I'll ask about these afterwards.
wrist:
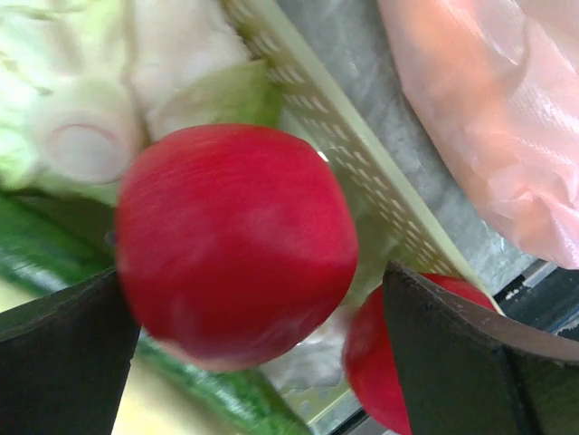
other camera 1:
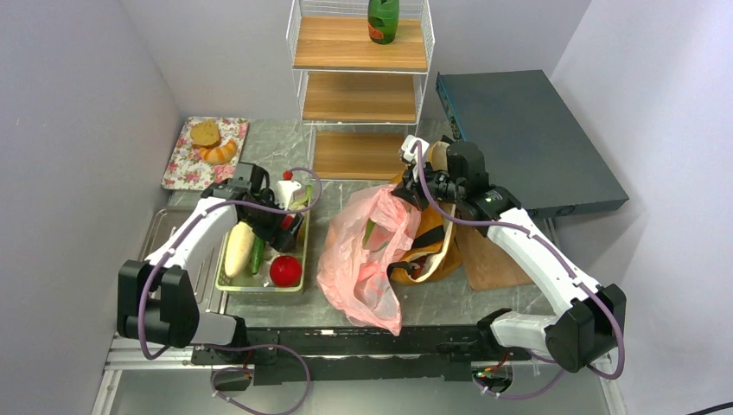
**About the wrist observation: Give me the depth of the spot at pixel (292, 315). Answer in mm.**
109

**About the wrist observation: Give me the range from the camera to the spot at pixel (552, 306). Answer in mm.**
320

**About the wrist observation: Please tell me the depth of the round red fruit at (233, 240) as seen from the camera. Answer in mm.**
100

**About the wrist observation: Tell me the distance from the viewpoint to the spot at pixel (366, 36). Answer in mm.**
212

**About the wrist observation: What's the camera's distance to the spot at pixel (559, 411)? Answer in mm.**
56

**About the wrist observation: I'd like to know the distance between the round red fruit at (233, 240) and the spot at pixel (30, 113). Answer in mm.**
80

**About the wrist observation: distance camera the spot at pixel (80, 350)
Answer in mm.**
96

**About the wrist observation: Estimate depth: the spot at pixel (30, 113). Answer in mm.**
120

